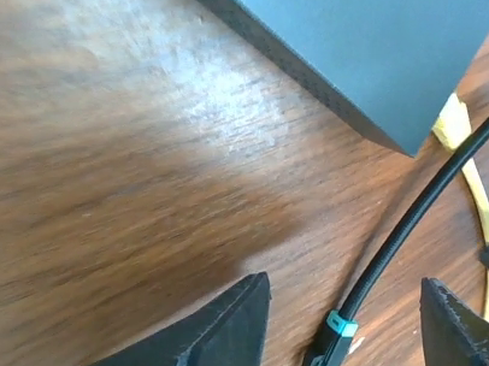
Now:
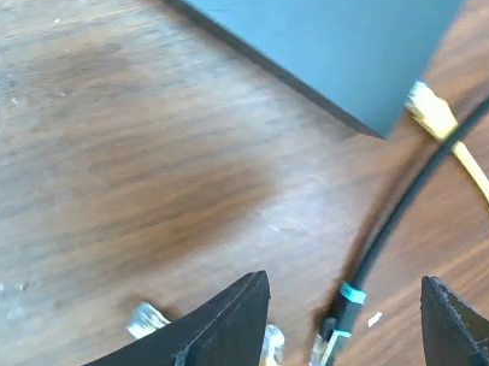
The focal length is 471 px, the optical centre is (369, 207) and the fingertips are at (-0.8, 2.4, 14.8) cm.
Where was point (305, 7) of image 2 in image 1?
out of view
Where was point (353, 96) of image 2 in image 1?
[379, 100]
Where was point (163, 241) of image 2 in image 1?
[118, 287]
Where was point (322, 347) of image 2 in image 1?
out of view
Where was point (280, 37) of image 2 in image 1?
[311, 23]
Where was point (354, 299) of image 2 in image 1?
[344, 332]
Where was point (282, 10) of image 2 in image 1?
out of view
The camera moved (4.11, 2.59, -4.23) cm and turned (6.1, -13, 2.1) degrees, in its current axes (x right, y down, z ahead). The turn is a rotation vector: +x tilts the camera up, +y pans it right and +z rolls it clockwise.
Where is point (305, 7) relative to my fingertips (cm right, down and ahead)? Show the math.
Match in image 1: out of view, so can't triangulate
Estimated depth ≈ 16.0 cm
Right of the camera = (x − centre x) × depth / focal length = (305 − 369) × 16.0 / 471 = -2.2 cm
Down from the camera = (y − centre y) × depth / focal length = (7 − 207) × 16.0 / 471 = -6.8 cm
From the fingertips = (right, down, depth) − fingertips = (-2.2, -6.8, 16.0) − (-0.8, 2.4, 14.8) = (-1.4, -9.2, 1.2) cm
If I closed now, would that point be between the fingertips? no
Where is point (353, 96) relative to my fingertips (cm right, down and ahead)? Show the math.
Match in image 1: (379, 100)
Lens distortion: small
With the camera's turn undone = (379, 100) rotated by (-6.1, 13, -2.1) degrees = (484, 147)
Parallax in x = 484 − 353 = 131 px
Pixels from centre = 484 − 369 = 115 px
Depth = (focal length × move right − pixels from centre × move ahead) / parallax = (471 × 4.11 − 115 × (-4.23)) / 131 = (1935.81 − (-486.45)) / 131 = 2422.26 / 131 = 18.5 cm
Right of the camera = (x − centre x) × depth / focal length = (353 − 369) × 18.5 / 471 = -0.6 cm
Down from the camera = (y − centre y) × depth / focal length = (96 − 207) × 18.5 / 471 = -4.4 cm
From the fingertips = (right, down, depth) − fingertips = (-0.6, -4.4, 18.5) − (-0.8, 2.4, 14.8) = (0.2, -6.8, 3.7) cm
If I closed now, would that point be between the fingertips? no
